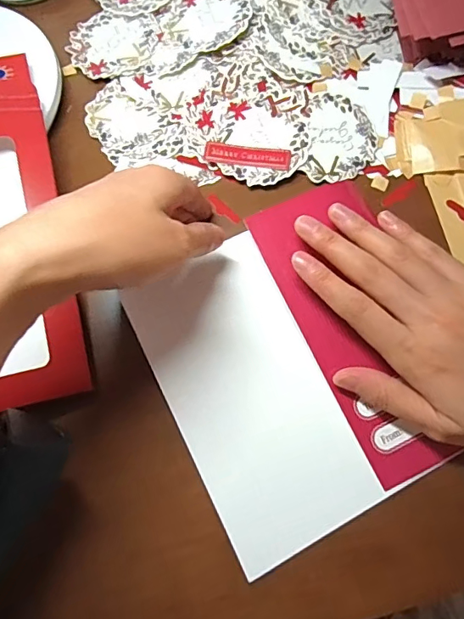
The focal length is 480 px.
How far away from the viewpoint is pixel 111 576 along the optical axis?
0.265 m

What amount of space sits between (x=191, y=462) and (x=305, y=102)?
247 millimetres

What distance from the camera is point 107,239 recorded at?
19.3 centimetres

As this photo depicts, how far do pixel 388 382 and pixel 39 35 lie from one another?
13.51 inches

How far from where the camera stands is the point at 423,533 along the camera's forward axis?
267 mm

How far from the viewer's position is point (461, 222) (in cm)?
31.1

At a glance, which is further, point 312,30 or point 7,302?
point 312,30

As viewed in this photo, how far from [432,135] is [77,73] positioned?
26.9cm

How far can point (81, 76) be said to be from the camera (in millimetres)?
356

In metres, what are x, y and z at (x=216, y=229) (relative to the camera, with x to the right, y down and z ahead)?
(-0.008, -0.046, 0.268)

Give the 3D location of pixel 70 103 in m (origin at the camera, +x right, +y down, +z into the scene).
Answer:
(-0.122, -0.157, 0.350)

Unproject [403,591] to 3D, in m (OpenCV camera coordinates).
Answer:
(0.088, 0.142, 0.265)

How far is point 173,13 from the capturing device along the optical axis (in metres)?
0.355

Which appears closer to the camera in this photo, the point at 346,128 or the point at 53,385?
the point at 53,385

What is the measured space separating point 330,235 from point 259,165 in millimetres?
85

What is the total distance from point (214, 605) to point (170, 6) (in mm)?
401

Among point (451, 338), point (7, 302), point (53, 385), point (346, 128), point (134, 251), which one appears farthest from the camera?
point (346, 128)

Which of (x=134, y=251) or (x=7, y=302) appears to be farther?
(x=134, y=251)

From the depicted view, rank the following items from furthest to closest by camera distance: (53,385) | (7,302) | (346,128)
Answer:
1. (346,128)
2. (53,385)
3. (7,302)

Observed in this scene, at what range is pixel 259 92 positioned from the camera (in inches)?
13.04

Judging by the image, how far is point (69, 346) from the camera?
11.32 inches

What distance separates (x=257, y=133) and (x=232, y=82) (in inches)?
1.87

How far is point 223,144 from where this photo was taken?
32.3 cm
